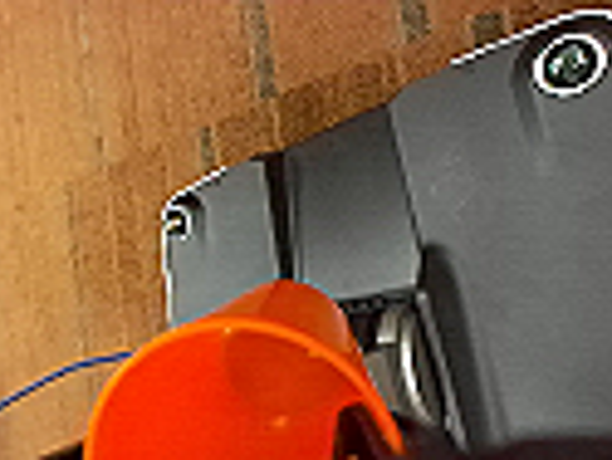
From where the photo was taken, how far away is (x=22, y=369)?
145.3 centimetres

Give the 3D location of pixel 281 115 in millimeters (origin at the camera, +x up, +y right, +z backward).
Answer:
(238, -50, -912)

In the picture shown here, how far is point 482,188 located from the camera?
17.49 inches

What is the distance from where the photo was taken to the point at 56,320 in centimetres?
134.1

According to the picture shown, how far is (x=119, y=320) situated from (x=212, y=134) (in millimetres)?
574

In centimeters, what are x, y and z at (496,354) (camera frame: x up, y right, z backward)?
(-11.8, 18.0, -42.0)

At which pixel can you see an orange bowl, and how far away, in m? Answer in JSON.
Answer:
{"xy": [242, 384], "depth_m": 0.163}

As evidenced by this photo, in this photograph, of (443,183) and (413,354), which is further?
(443,183)

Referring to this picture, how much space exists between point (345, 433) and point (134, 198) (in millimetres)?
1144

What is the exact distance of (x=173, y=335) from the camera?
0.406ft

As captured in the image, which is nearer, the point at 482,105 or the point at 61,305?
the point at 482,105

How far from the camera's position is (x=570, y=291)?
399mm

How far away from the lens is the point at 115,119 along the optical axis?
1.180 meters

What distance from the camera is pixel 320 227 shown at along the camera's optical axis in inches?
23.19

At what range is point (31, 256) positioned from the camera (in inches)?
55.21

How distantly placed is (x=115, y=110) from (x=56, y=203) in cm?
37.0

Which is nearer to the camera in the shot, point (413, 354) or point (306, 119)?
point (413, 354)

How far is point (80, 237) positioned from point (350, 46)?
3.047 ft
